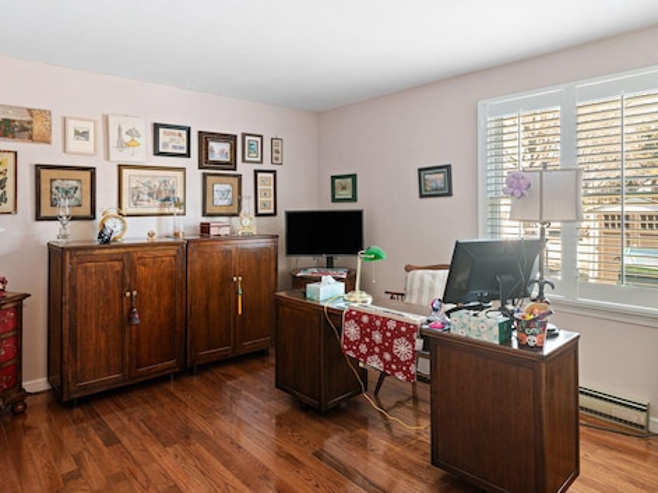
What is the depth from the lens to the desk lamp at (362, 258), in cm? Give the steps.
Opposite edges: (374, 246), (355, 304)
Real size across the line of sight: about 40.9 cm
Size in the image = sqrt((374 - 355)^2 + (304 - 246)^2) = 61 px
Focal length: about 440 px
Depth = focal length * real size / size in the image = 440 * 40.9 / 61 = 295.0 cm
